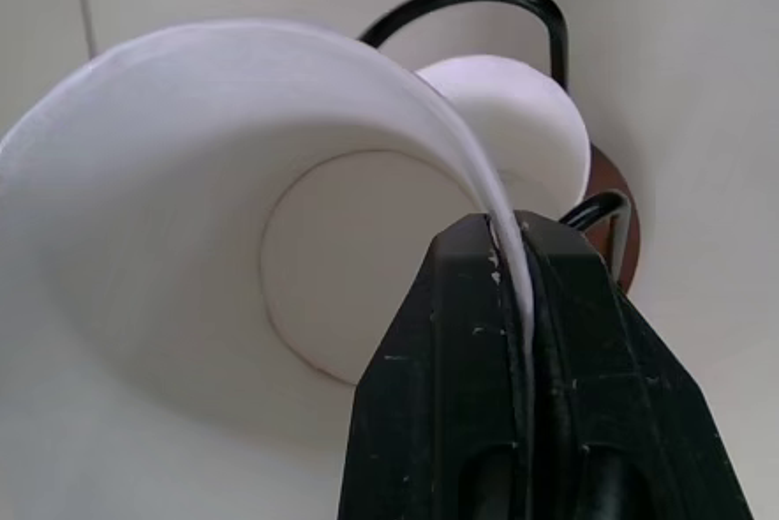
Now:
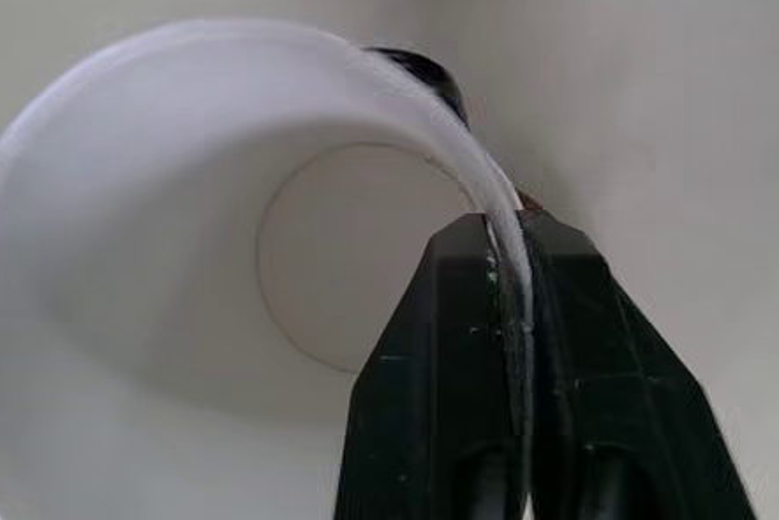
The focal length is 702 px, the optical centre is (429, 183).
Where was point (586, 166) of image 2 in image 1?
[656, 139]
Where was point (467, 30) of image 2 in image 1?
[578, 9]
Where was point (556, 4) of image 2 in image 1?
out of view
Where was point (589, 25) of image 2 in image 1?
[685, 22]
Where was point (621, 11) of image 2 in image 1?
[715, 15]
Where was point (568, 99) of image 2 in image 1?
[652, 81]
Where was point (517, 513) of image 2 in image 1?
on the gripper
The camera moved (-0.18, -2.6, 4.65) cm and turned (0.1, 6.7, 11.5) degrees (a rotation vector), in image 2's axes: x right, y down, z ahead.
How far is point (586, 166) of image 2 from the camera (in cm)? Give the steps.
Same point in image 1: (656, 139)
Lens distortion: small
Corrected for the turn = (656, 139) rotated by (-0.1, -6.7, -11.5) degrees = (556, 106)
Disparity in y = 106 − 166 = -60 px
Pixels from centre = 106 − 183 = -77 px
Depth = (focal length × move down − pixels from centre × move ahead) ÷ disparity = (702 × (-2.6) − (-77) × 4.65) ÷ (-60) = (-1825.2 − (-358.05)) ÷ (-60) = -1467.15 ÷ (-60) = 24.5 cm
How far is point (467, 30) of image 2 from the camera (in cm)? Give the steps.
Same point in image 1: (578, 9)
Lens distortion: small
Corrected for the turn = (578, 9) rotated by (-0.1, -6.7, -11.5) degrees = (458, -5)
Disparity in y = -5 − 30 = -35 px
Pixels from centre = -5 − 183 = -188 px
Depth = (focal length × move down − pixels from centre × move ahead) ÷ disparity = (702 × (-2.6) − (-188) × 4.65) ÷ (-35) = (-1825.2 − (-874.2)) ÷ (-35) = -951 ÷ (-35) = 27.2 cm
